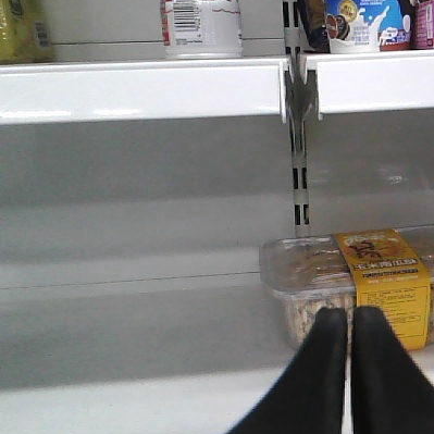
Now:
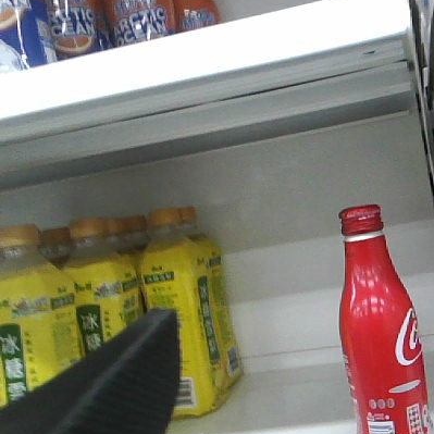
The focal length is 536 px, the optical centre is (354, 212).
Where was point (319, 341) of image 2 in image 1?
[143, 32]
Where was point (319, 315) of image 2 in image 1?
[144, 3]
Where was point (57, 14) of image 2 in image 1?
out of view
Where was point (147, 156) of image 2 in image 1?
out of view
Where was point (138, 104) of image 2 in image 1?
out of view
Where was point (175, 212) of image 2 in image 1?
out of view
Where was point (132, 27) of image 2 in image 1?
out of view
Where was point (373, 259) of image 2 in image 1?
out of view
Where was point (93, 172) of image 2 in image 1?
out of view
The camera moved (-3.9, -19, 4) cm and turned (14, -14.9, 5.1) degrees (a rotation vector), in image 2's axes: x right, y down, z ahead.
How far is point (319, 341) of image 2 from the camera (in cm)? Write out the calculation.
Match in image 1: (143, 32)
Lens distortion: small
With the camera's turn undone = (143, 32) rotated by (-14, 14.9, -5.1) degrees = (290, 188)
Parallax in y = 188 − 341 = -153 px
Pixels from centre = 188 − 212 = -24 px
Depth = (focal length × move down − pixels from centre × move ahead) / parallax = (536 × (-19) − (-24) × 4) / (-153) = (-10184 − (-96)) / (-153) = -10088 / (-153) = 65.9 cm
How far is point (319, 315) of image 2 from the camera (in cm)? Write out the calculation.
Match in image 1: (144, 3)
Lens distortion: small
With the camera's turn undone = (144, 3) rotated by (-14, 14.9, -5.1) degrees = (291, 163)
Parallax in y = 163 − 315 = -152 px
Pixels from centre = 163 − 212 = -49 px
Depth = (focal length × move down − pixels from centre × move ahead) / parallax = (536 × (-19) − (-49) × 4) / (-152) = (-10184 − (-196)) / (-152) = -9988 / (-152) = 65.7 cm
